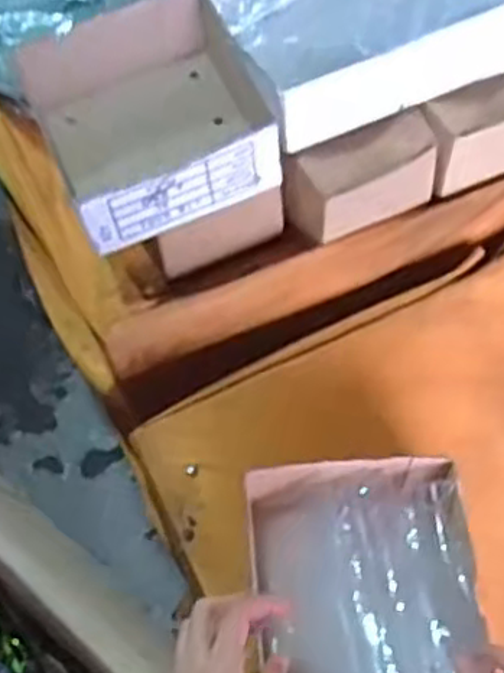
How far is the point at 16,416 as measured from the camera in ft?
4.814

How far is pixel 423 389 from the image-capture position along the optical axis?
0.689m

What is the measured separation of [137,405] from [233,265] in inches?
5.79

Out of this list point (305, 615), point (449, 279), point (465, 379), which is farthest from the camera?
point (449, 279)

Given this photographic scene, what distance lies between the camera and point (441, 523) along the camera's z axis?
1.853 ft

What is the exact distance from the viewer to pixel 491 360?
2.246ft

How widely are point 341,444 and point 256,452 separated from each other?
0.229 ft

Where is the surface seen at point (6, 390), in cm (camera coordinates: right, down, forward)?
(-42.8, 9.7, 149.2)

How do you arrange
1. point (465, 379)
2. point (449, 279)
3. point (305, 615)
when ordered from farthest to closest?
point (449, 279) → point (465, 379) → point (305, 615)

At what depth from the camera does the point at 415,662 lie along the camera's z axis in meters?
0.515

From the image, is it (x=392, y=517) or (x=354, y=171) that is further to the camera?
(x=354, y=171)

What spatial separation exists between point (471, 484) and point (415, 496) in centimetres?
9.4

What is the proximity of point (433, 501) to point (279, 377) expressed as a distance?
0.179 m

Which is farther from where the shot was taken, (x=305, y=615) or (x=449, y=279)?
(x=449, y=279)

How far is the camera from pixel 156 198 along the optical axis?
64.5 cm

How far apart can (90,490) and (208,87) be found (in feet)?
2.625

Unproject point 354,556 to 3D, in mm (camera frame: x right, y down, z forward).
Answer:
(69, 148, 562)

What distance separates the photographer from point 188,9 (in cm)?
74.2

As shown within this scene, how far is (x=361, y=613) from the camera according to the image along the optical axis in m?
0.542

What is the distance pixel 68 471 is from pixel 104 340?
746 mm

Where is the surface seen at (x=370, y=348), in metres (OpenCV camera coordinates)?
(0.096, 0.012, 0.707)

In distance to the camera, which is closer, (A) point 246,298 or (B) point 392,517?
(B) point 392,517

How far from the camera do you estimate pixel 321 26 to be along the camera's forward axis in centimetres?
70.4
